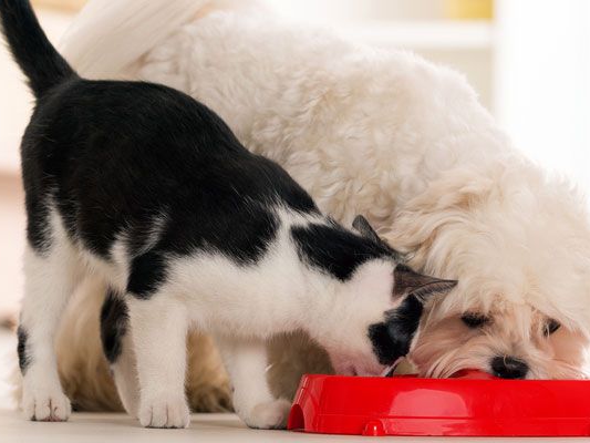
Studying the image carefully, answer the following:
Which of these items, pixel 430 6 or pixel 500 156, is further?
pixel 430 6

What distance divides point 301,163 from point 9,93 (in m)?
7.85

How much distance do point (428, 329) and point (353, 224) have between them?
0.95ft

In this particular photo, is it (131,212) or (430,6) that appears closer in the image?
(131,212)

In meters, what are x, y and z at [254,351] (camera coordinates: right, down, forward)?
(-0.08, 0.26, 4.74)

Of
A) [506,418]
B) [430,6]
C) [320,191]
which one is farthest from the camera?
[430,6]

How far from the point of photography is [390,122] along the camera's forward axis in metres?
5.07

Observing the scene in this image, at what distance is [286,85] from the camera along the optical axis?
17.8ft

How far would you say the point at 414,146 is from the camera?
4.99 meters

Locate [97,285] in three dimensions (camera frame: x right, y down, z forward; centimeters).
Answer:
(-49, 16, 585)

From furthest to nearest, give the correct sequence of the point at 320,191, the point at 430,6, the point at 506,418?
the point at 430,6, the point at 320,191, the point at 506,418

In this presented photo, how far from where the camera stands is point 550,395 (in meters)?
4.27

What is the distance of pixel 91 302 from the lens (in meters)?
5.97

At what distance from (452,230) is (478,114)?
61 centimetres

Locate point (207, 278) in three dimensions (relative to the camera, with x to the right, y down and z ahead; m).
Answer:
(-0.16, 0.10, 4.26)

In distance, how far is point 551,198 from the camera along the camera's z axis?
472cm

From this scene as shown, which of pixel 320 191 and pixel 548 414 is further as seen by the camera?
pixel 320 191

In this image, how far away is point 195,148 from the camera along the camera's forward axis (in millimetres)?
4519

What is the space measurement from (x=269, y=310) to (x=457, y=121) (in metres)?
0.91

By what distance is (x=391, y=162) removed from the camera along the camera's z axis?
4989mm

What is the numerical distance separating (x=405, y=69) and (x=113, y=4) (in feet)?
3.36

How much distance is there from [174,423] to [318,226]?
1.49 feet

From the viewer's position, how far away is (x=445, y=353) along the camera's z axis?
4705 mm
